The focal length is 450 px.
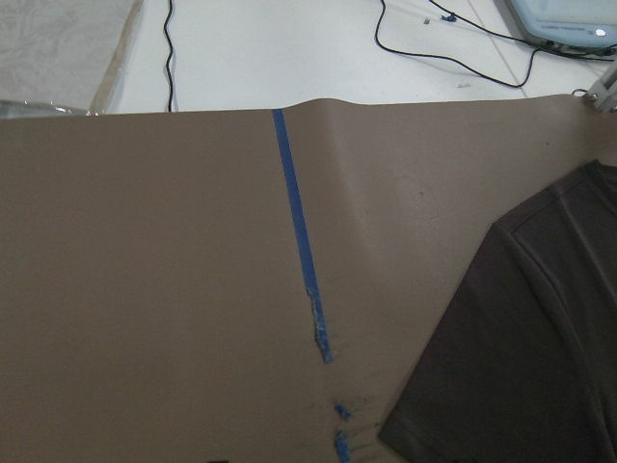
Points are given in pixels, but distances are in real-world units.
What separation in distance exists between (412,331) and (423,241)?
85 millimetres

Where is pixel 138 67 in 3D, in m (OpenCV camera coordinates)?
(-0.228, -0.223, 0.599)

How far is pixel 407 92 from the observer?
64.7 centimetres

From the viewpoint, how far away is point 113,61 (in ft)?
1.938

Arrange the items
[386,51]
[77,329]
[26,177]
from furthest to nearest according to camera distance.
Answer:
1. [386,51]
2. [26,177]
3. [77,329]

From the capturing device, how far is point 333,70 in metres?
0.649

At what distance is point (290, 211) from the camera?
15.43 inches

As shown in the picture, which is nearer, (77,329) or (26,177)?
(77,329)

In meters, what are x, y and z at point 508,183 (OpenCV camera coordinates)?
(0.197, -0.050, 0.443)

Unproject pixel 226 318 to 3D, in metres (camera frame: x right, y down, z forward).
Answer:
(-0.062, 0.063, 0.336)

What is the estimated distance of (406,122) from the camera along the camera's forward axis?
0.468 meters

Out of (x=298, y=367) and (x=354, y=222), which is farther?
(x=354, y=222)

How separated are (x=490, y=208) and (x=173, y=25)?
517 mm

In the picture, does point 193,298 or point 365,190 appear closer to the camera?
point 193,298

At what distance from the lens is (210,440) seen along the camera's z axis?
29.2 centimetres

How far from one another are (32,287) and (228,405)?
169 millimetres

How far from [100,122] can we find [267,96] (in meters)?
0.247

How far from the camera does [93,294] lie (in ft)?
1.091

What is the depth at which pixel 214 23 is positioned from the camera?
0.668 m

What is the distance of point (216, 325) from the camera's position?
1.089ft

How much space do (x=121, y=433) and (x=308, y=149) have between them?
0.921 ft

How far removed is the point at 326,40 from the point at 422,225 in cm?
40.8

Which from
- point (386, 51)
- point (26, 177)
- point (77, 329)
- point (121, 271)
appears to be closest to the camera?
point (77, 329)
